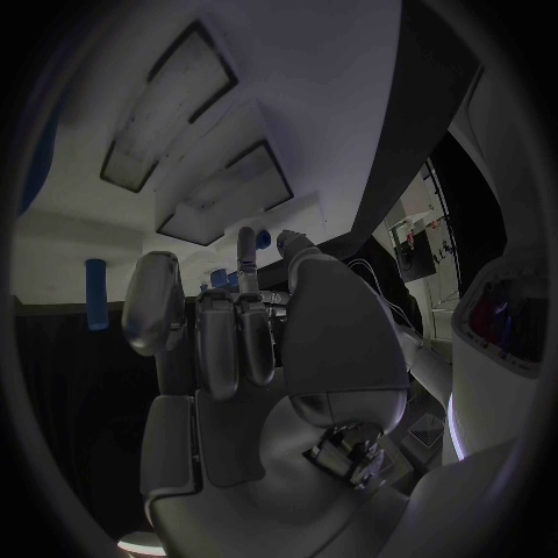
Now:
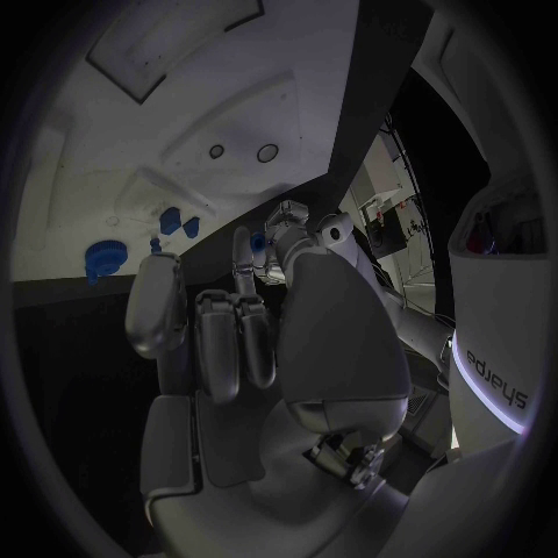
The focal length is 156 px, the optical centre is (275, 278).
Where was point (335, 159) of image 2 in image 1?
[357, 223]
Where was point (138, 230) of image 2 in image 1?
[190, 279]
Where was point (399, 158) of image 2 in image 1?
[430, 178]
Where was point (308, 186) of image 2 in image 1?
[334, 240]
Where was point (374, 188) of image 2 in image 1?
[405, 211]
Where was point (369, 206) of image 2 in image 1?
[399, 227]
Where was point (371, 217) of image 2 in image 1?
[401, 239]
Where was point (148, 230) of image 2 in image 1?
[198, 278]
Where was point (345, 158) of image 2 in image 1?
[367, 220]
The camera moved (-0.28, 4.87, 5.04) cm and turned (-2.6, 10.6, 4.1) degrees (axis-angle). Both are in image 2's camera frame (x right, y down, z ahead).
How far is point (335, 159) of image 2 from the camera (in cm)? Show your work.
Match in image 1: (357, 223)
Lens distortion: too large to triangulate
Depth by eye ≈ 19.2 cm
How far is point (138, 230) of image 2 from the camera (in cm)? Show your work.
Match in image 1: (190, 279)
Lens distortion: too large to triangulate
Depth by eye ≈ 14.4 cm
